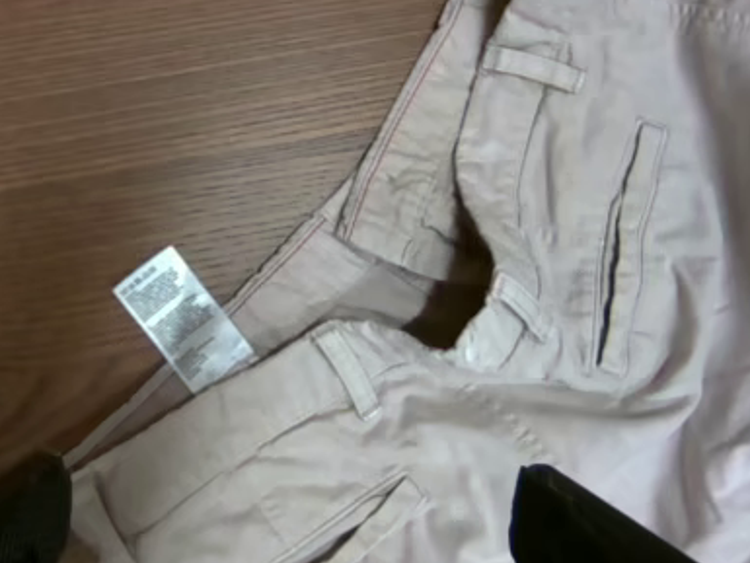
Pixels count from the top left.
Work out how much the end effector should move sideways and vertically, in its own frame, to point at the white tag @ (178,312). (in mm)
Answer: Left: 59 mm, down: 91 mm.
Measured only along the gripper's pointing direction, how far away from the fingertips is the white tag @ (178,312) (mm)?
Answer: 205 mm.
